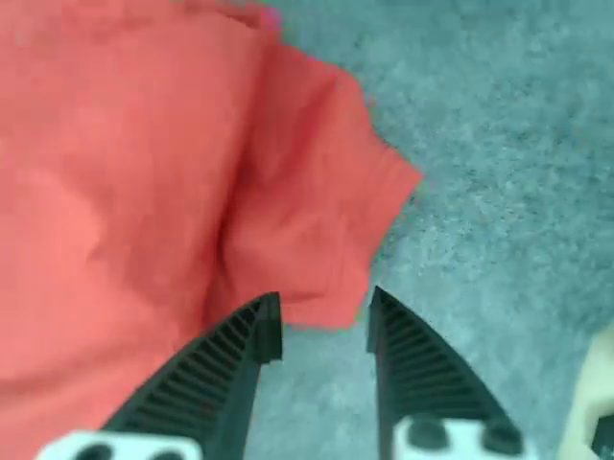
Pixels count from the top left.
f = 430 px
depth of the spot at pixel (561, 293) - 6.6 inches
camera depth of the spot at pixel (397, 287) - 7.1 inches
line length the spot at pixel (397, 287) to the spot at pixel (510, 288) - 1.7 inches
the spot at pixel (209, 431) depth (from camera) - 3.2 inches
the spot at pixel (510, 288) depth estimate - 6.7 inches
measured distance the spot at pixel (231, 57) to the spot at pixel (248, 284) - 3.5 inches
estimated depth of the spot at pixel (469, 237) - 6.8 inches
